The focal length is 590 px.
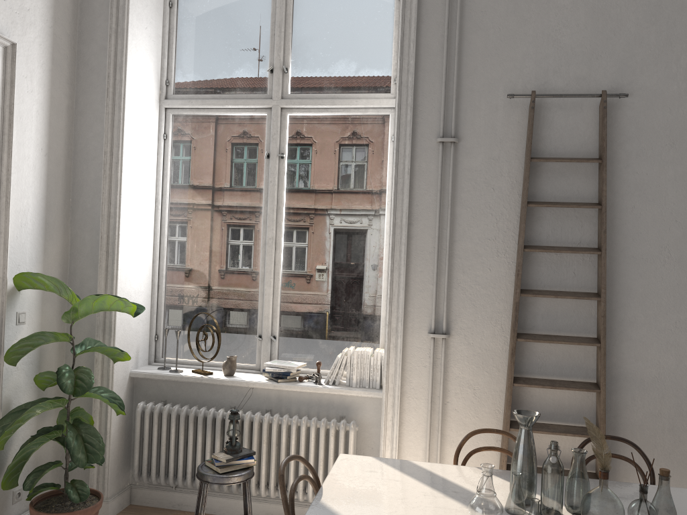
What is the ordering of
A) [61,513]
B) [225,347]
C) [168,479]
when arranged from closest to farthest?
[61,513] < [168,479] < [225,347]

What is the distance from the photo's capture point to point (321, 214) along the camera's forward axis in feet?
13.8

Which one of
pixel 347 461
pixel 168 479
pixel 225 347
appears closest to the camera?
pixel 347 461

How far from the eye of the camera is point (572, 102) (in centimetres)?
343

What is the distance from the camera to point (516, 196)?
11.4 ft

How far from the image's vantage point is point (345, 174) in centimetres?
418

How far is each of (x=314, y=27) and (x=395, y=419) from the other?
2737mm

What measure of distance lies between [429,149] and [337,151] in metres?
0.84

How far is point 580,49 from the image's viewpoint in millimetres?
3427

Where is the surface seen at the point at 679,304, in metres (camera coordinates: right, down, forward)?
(1.88, 0.24, 3.33)

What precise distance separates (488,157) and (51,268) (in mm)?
2826

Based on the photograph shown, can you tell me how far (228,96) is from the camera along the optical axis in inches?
170

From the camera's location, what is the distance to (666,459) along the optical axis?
334 centimetres

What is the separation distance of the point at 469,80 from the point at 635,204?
46.7 inches

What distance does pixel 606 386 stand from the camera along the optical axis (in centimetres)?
340

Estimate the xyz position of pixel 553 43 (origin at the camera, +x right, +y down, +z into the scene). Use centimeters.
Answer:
(122, -127, 345)

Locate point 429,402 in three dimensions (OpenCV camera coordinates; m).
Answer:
(0.51, 0.83, 3.53)

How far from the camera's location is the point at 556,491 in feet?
7.75

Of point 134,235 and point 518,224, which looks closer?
point 518,224

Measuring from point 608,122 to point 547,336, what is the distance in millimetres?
1273

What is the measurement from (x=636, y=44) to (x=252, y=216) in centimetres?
265

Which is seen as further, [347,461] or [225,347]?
[225,347]

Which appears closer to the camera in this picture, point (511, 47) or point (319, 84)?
point (511, 47)
